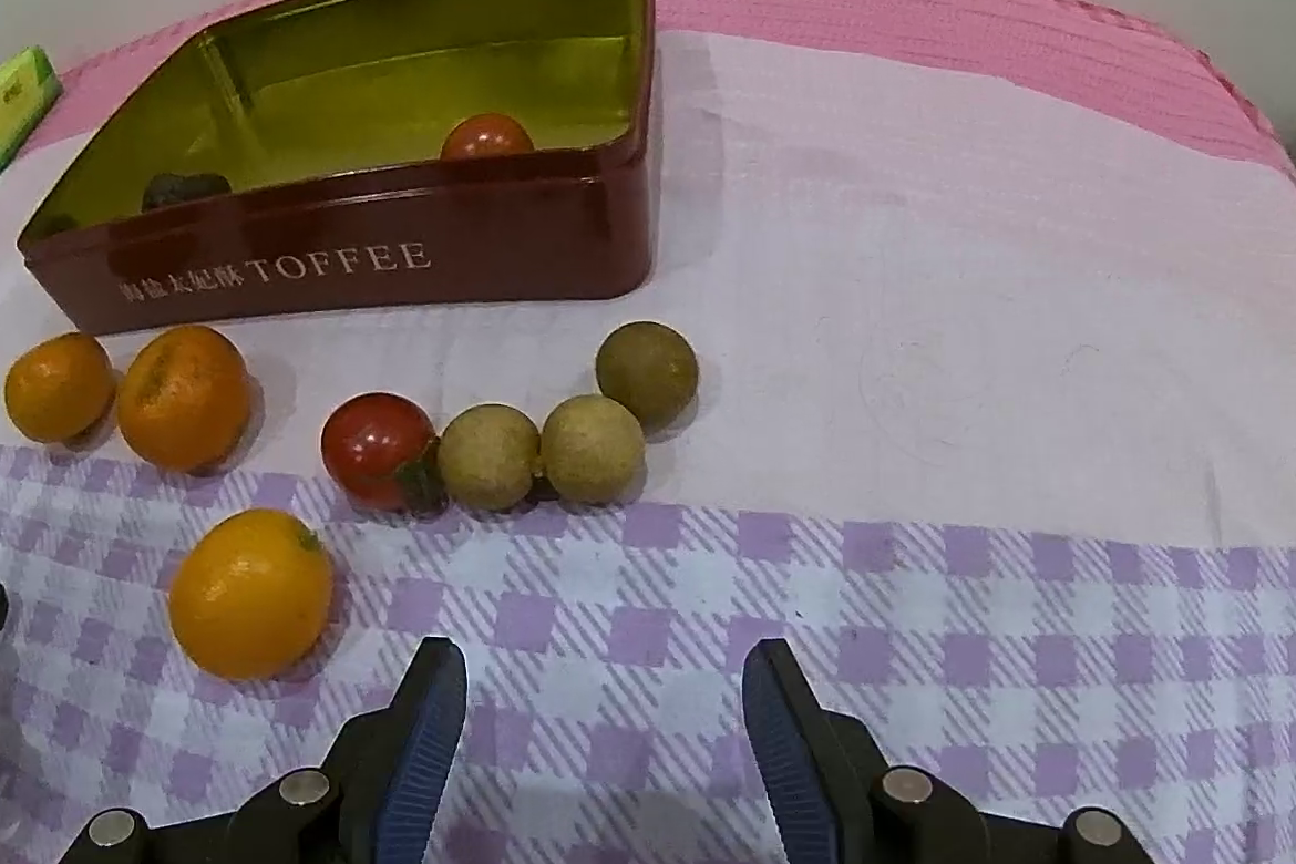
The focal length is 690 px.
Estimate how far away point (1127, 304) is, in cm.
18.1
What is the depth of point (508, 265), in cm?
18.2
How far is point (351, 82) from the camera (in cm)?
28.0
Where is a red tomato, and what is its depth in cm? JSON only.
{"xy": [376, 440], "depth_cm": 14.8}
